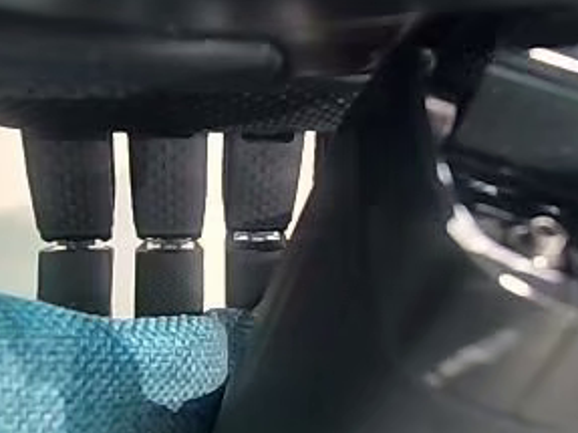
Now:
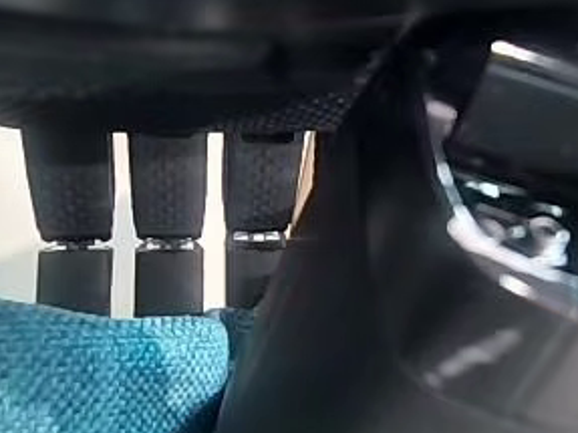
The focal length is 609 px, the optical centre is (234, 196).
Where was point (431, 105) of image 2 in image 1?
on the gripper
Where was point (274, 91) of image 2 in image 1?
on the gripper
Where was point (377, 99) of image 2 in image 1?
on the gripper
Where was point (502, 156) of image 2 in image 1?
on the gripper
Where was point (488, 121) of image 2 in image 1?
on the gripper
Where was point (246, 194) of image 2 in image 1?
on the gripper
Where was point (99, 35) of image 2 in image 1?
on the gripper
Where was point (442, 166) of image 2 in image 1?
on the gripper
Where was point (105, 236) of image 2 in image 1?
on the gripper
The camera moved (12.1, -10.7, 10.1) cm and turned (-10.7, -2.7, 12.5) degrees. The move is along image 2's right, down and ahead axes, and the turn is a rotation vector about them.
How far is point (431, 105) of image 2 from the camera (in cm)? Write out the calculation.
In image 1: it moves with the camera, so can't triangulate
Depth by eye ~ 6.3 cm
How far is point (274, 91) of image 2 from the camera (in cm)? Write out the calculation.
In image 1: it moves with the camera, so can't triangulate
Depth by eye ~ 7.4 cm
